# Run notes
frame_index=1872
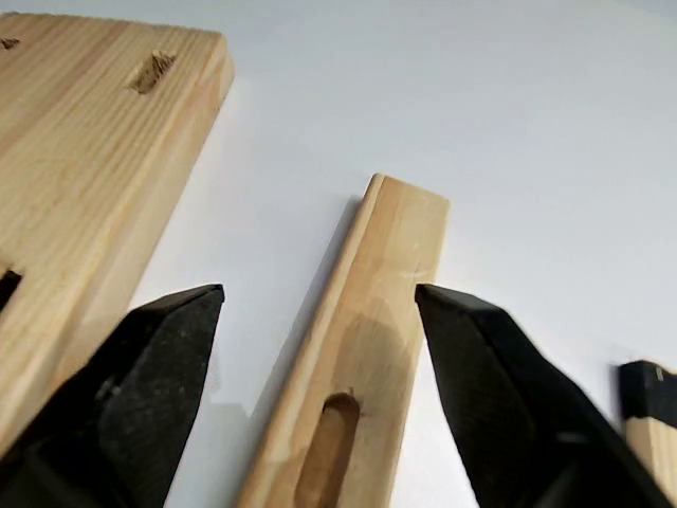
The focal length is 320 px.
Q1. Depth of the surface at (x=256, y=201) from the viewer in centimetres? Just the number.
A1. 15.3

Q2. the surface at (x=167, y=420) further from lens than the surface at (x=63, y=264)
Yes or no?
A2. No

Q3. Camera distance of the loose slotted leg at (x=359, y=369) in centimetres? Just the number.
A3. 10.2

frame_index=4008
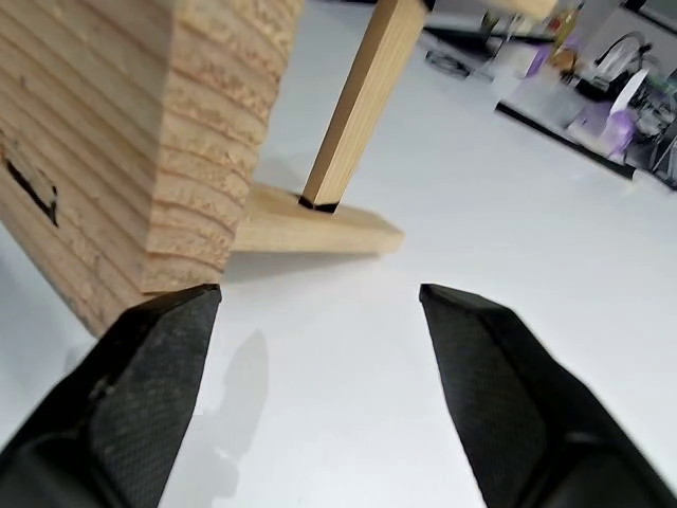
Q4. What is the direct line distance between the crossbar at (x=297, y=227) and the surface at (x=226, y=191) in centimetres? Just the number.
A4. 7.0

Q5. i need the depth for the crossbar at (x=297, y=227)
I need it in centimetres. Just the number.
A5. 16.7

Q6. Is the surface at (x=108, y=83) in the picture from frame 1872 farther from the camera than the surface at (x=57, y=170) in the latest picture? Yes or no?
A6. Yes

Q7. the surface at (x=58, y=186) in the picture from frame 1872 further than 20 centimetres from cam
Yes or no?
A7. No

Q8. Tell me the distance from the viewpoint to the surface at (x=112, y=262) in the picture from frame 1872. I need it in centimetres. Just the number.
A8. 11.0

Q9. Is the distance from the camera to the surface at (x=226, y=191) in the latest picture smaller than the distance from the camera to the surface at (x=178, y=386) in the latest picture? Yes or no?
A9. No

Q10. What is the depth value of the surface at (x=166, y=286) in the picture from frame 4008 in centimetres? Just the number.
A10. 10.4

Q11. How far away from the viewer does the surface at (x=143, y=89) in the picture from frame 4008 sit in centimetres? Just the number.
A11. 7.7

